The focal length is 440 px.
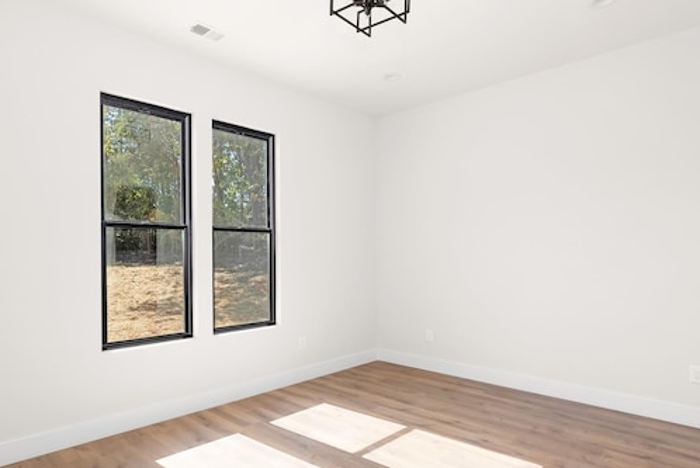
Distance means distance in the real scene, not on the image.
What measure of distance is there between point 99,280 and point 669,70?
4.47 m

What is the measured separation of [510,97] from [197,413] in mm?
3990

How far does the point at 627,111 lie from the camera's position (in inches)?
147

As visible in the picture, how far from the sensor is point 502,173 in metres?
4.41

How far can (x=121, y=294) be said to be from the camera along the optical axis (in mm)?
3129

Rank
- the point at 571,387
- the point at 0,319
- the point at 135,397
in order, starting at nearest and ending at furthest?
1. the point at 0,319
2. the point at 135,397
3. the point at 571,387

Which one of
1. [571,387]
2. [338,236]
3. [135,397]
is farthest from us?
[338,236]

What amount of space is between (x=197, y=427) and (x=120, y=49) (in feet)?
9.23

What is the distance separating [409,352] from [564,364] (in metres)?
1.62

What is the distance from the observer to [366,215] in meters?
5.28

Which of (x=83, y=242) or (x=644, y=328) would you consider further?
(x=644, y=328)

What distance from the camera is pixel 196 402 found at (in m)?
3.41

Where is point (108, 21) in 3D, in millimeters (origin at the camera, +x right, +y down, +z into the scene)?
(-1713, -1499, 3083)

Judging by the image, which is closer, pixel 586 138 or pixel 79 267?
pixel 79 267

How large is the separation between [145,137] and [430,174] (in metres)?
2.94

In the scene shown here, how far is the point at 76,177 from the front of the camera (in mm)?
2873

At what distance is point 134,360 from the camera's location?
3.08m

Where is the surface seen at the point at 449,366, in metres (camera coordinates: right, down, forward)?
(1.04, 1.41, 4.66)

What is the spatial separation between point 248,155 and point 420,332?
2670 mm

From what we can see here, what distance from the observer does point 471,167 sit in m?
4.63

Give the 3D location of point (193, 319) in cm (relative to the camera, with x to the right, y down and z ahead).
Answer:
(-129, 71, 348)

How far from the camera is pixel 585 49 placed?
377 centimetres
